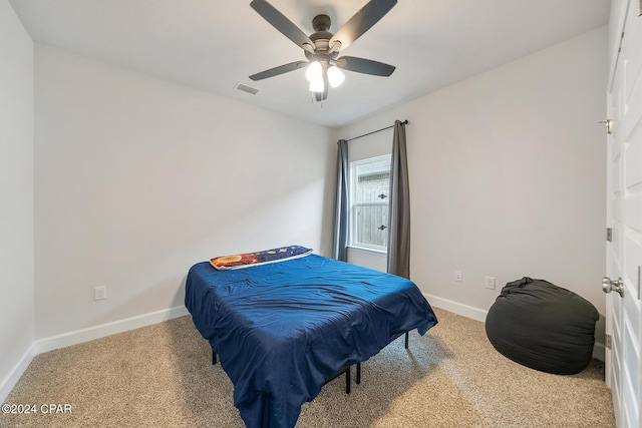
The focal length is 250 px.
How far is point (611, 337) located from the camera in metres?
1.58

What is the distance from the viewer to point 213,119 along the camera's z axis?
114 inches

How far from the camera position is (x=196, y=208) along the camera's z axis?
2.81m

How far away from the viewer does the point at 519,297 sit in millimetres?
1954

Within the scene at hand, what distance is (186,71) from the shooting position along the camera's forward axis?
2453 mm

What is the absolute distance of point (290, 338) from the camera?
1.22 m

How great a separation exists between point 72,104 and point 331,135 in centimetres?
301

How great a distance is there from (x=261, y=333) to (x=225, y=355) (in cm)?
34

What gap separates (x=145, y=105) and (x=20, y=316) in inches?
77.1

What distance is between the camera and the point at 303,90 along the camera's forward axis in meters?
2.86

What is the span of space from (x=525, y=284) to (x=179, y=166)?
3.41 metres

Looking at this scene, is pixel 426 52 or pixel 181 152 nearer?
pixel 426 52

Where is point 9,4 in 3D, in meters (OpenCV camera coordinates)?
(-2.01, -1.35, 1.64)

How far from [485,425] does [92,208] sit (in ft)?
10.6

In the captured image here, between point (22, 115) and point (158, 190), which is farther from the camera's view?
point (158, 190)

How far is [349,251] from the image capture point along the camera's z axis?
3986mm

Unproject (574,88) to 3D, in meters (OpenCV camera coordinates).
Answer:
(1.99, -0.99, 2.00)

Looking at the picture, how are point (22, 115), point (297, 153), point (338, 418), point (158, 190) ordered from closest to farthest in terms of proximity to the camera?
1. point (338, 418)
2. point (22, 115)
3. point (158, 190)
4. point (297, 153)

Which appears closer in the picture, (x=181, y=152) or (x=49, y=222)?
(x=49, y=222)

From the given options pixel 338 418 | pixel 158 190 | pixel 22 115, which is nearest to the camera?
pixel 338 418

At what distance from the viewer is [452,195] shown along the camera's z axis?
275cm

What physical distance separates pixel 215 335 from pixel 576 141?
3.00 meters

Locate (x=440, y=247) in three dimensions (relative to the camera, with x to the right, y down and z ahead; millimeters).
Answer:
(1351, 373, 2869)
